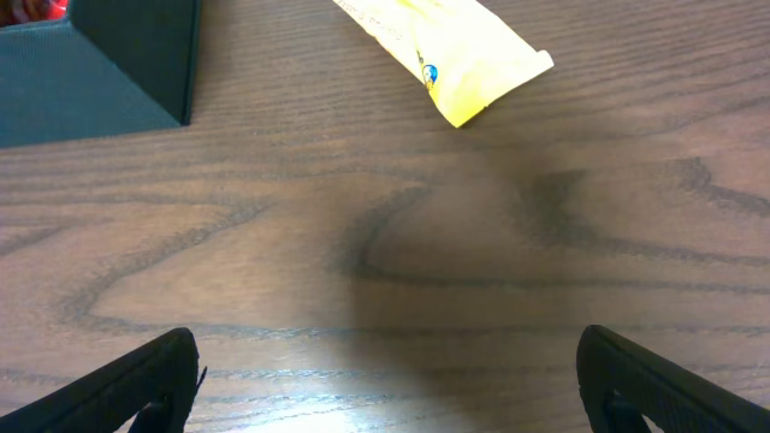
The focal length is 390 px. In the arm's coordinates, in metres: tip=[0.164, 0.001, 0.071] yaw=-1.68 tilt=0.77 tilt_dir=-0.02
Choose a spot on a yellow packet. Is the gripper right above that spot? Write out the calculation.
Yellow packet: at (463, 53)
Where the gripper would land: (397, 355)
Gap right in the picture ≈ 0.034 m
Gap up in the picture ≈ 0.137 m
Picture right, in the arm's axes = (cos(yaw), sin(yaw)) = (cos(-1.68), sin(-1.68)) = (-0.109, -0.994)
Picture up, in the arm's axes = (-sin(yaw), cos(yaw)) = (0.994, -0.109)
Move = gap right × picture right + gap up × picture up = 0.034 × (-0.109, -0.994) + 0.137 × (0.994, -0.109) = (0.132, -0.049) m
New position = tip + move = (0.164, 0.001) + (0.132, -0.049) = (0.296, -0.048) m
Distance to move = √(0.132² + (-0.049)²) = 0.141 m
Lined up (within 0.02 m)? 0.141 ≥ 0.02, so no
